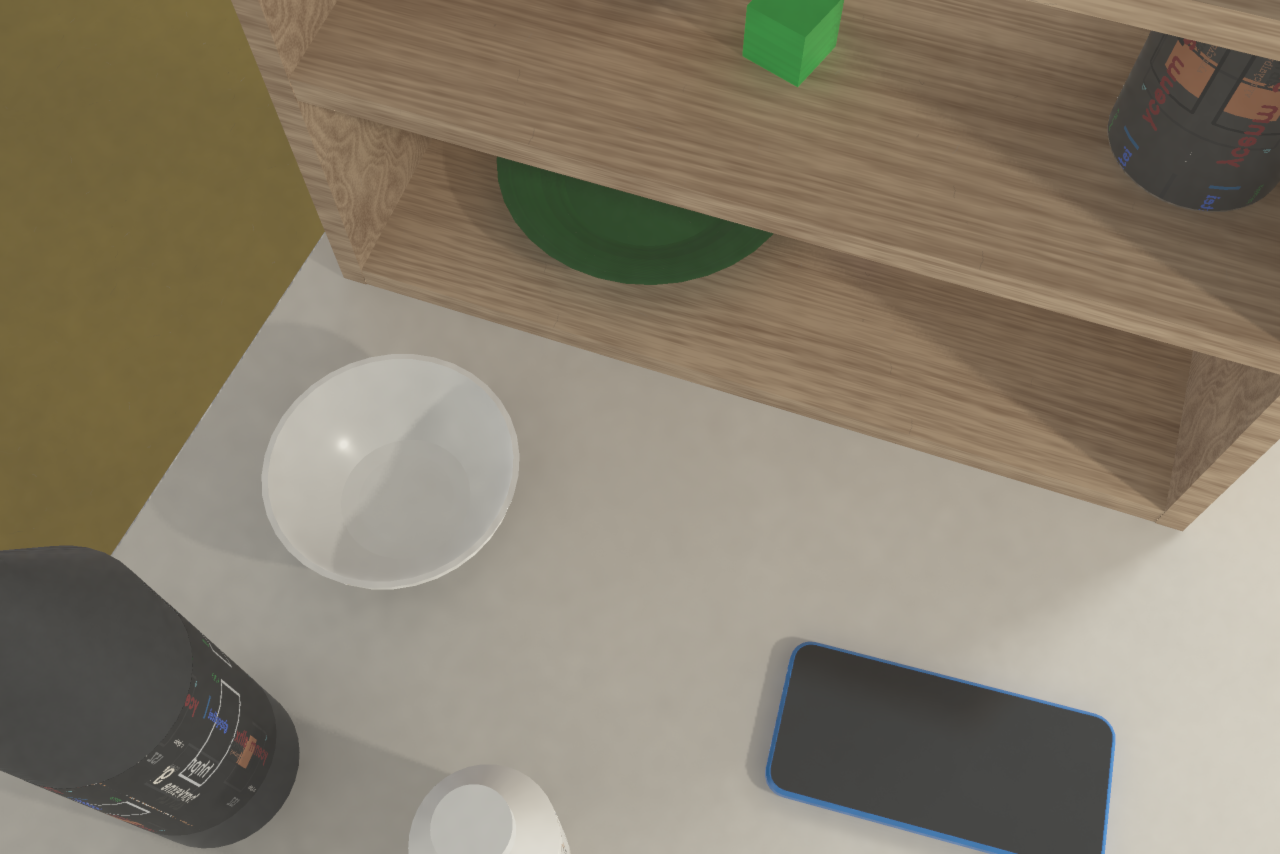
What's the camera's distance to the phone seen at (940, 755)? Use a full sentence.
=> By my estimate, the phone seen at (940, 755) is 56 cm from the camera.
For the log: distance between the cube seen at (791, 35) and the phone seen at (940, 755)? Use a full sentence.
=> From the cube seen at (791, 35) to the phone seen at (940, 755) it is 33 cm.
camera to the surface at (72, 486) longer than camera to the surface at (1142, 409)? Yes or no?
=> Yes.
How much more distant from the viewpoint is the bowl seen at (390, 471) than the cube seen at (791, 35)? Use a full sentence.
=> The range offset of the bowl seen at (390, 471) beyond the cube seen at (791, 35) is 12 cm.
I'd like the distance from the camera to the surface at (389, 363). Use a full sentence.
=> From where the picture was taken, the surface at (389, 363) is about 62 cm away.
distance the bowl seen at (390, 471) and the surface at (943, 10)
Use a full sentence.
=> The Euclidean distance from the bowl seen at (390, 471) to the surface at (943, 10) measures 35 cm.
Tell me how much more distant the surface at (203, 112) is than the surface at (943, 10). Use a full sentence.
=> How much farther the surface at (203, 112) is than the surface at (943, 10) from the camera: 105 cm.
